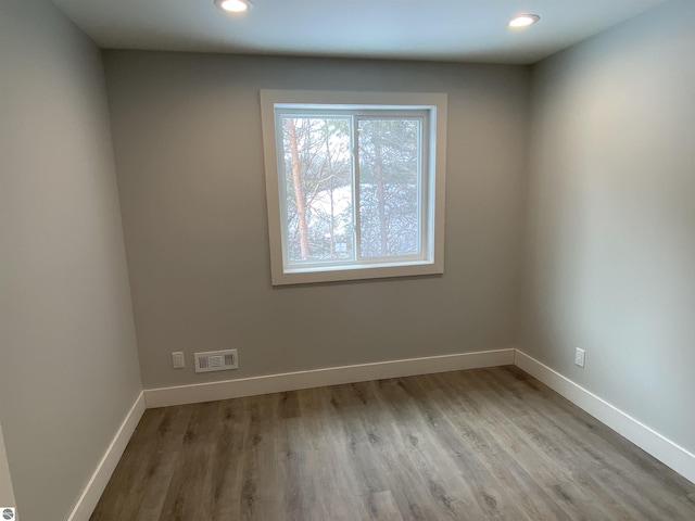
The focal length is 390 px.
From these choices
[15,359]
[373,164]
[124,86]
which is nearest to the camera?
[15,359]

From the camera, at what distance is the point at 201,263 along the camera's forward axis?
2.57m

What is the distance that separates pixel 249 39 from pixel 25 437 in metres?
2.09

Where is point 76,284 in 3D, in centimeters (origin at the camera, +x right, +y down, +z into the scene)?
(-124, 11, 180)

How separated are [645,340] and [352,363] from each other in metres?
1.80

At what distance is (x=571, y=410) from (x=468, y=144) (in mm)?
1909

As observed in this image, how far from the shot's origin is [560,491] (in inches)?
73.0

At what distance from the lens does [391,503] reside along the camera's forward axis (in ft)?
5.92

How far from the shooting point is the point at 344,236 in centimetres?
288

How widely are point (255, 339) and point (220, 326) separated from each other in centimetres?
25

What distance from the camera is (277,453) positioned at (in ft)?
7.12

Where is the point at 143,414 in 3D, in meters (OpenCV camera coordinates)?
(-1.33, 1.01, 2.57)

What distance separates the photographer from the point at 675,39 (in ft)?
6.00

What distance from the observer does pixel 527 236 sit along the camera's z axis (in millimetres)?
2982

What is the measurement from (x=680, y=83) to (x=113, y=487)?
3.33 m

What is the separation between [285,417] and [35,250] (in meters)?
1.66

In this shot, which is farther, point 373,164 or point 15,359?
point 373,164

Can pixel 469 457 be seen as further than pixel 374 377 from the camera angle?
No

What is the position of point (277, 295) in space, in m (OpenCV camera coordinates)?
(-0.48, 0.24, 2.71)

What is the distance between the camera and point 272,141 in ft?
8.26

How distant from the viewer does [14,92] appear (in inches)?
56.1

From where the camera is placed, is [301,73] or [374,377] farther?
[374,377]

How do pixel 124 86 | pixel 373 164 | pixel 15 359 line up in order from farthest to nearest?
pixel 373 164 > pixel 124 86 > pixel 15 359
